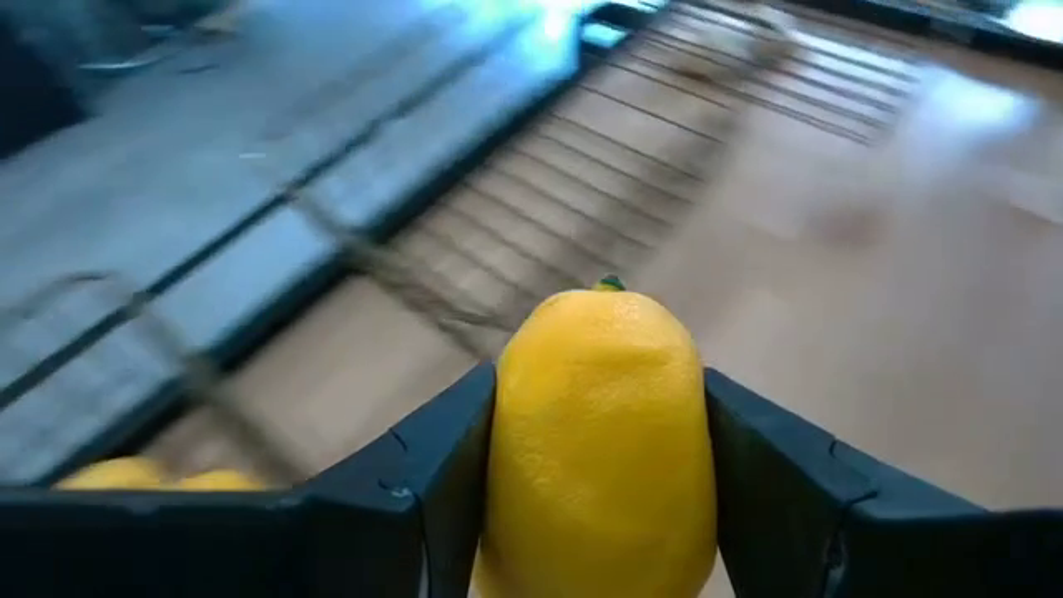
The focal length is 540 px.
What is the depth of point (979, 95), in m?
0.46
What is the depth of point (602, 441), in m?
0.08
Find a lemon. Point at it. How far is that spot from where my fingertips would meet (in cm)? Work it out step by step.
Where the fingertips would meet: at (586, 398), depth ~ 11.0 cm
Lemon: at (600, 525), depth ~ 8.0 cm
Forward = object depth - fingertip depth = 8.0 - 11.0 = -3.0 cm
Right of the fingertips ~ -0.1 cm
Down from the fingertips ~ 1.4 cm
Total distance = sqrt(forward**2 + right**2 + down**2) = sqrt((-3.0)**2 + (-0.1)**2 + 1.4**2) = 3.3 cm
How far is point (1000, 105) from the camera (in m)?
0.45
